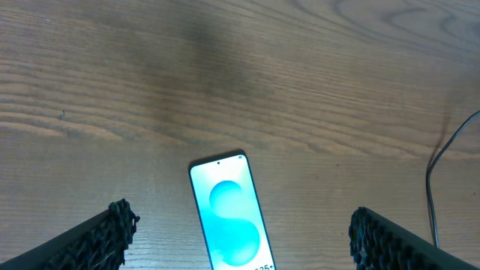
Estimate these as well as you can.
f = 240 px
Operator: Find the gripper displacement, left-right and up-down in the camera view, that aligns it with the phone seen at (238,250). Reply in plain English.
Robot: The lateral and vertical move bringing the gripper in line with the phone is 3 millimeters left and 178 millimeters down.
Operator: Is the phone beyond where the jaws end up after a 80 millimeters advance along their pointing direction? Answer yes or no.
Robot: yes
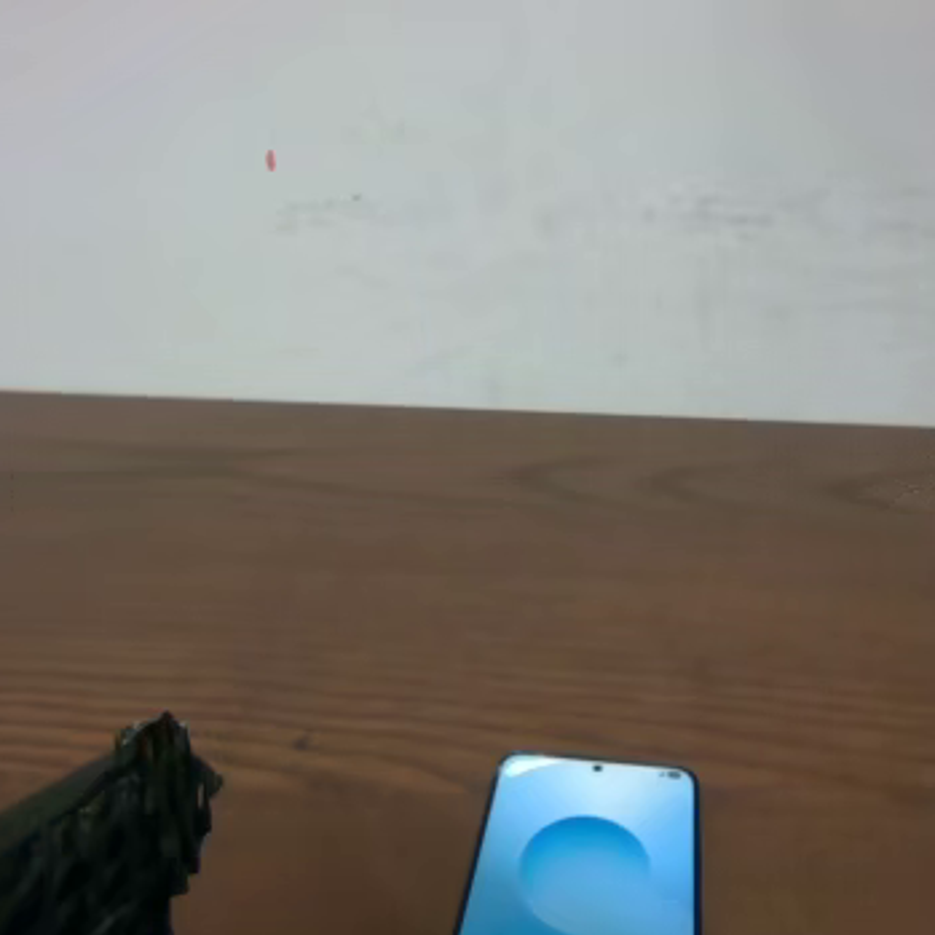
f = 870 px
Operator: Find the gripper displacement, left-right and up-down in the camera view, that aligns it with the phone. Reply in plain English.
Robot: The lateral and vertical move bringing the gripper in line with the phone is 1 millimeter right and 166 millimeters down.
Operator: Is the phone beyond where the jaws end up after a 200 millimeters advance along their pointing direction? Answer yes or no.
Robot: no
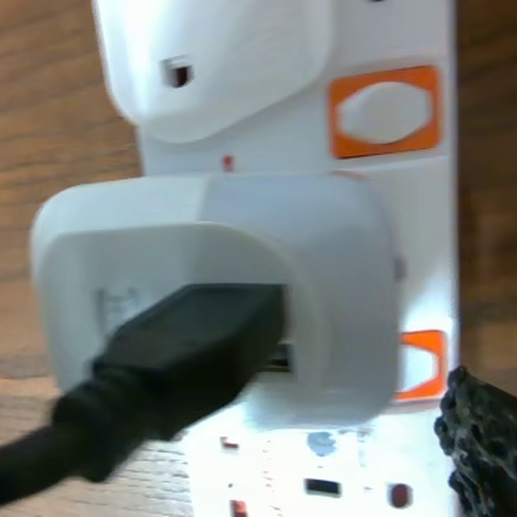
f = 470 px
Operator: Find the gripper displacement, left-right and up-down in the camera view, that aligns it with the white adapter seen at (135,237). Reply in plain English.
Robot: The lateral and vertical move bringing the gripper in line with the white adapter seen at (135,237) is 9 millimeters left and 42 millimeters up.
